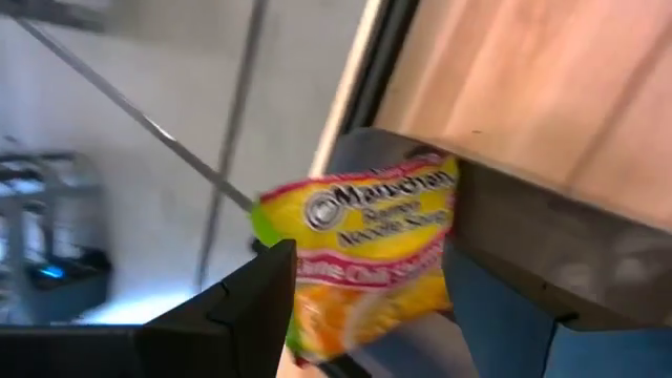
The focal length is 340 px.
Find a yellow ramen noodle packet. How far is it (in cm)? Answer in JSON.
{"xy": [361, 236], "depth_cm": 18.8}
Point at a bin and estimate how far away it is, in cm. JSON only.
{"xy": [546, 227], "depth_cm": 21.1}
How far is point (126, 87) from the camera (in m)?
2.135
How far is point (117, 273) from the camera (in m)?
2.720
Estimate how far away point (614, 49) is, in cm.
18.2
